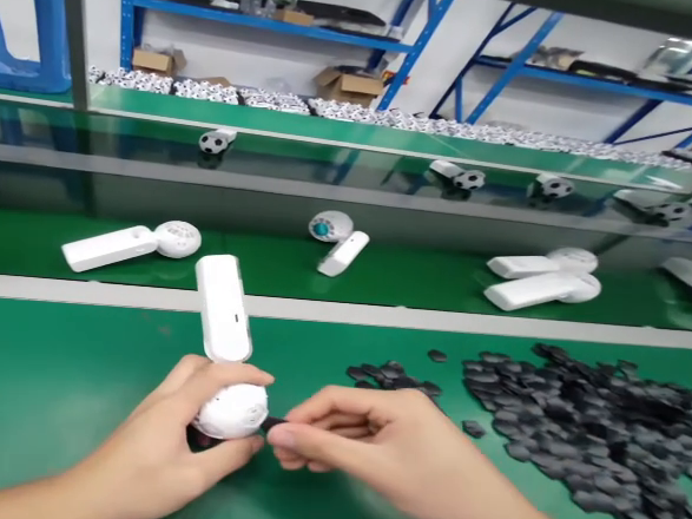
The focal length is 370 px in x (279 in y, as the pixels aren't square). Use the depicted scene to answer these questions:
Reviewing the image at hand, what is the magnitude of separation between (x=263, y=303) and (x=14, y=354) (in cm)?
29.7

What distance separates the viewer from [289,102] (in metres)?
2.209

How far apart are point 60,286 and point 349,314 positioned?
0.357 metres

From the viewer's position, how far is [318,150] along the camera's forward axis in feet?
9.268

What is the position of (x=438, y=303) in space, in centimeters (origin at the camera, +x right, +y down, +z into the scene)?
(12.3, 8.5, 62.0)

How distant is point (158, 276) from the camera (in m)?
0.445

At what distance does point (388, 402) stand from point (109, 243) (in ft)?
1.155

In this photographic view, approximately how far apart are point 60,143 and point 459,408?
115.6 cm

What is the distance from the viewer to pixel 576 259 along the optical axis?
0.765 m

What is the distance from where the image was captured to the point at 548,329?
62.6 centimetres

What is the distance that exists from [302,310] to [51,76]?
3.352ft

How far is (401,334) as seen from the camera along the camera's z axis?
0.502m

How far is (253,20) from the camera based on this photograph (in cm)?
213.0

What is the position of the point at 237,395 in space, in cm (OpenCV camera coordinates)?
(-7.1, 12.4, 24.3)

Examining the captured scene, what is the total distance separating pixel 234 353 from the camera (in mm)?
260

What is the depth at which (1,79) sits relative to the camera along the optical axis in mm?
726

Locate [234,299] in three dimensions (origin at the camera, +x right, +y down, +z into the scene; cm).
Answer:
(-8.2, 4.0, 27.1)
